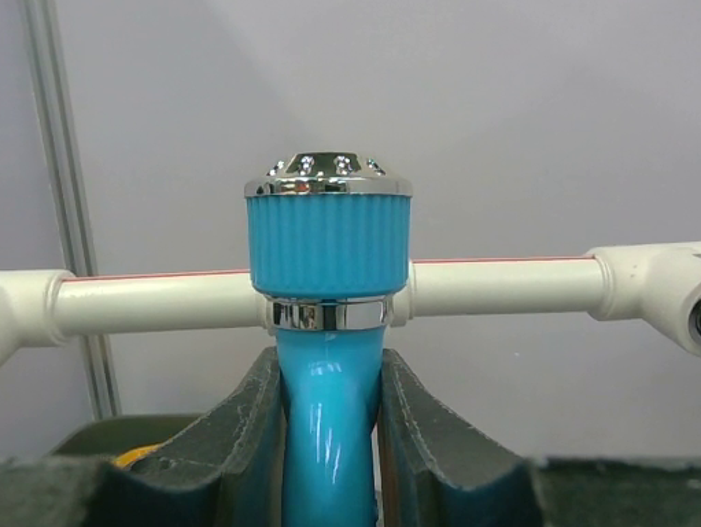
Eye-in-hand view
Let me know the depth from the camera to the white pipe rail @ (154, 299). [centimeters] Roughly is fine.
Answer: It's roughly 22cm from the lens.
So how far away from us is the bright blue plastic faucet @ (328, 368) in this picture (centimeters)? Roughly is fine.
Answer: 11cm or so.
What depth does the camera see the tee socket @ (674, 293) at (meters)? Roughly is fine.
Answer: About 0.21m.
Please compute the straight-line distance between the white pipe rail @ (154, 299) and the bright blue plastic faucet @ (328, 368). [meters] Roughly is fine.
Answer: Best guess: 0.14m.
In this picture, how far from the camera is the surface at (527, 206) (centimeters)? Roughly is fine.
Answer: About 57cm.
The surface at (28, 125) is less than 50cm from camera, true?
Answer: No.
